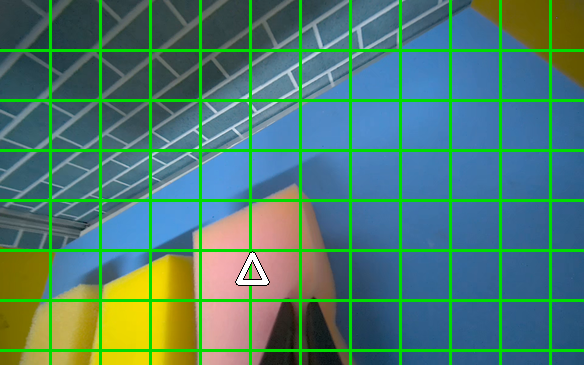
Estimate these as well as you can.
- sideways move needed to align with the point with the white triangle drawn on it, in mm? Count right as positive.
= -20
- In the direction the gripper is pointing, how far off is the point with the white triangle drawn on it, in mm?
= 13
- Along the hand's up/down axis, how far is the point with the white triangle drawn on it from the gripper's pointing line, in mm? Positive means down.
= -10
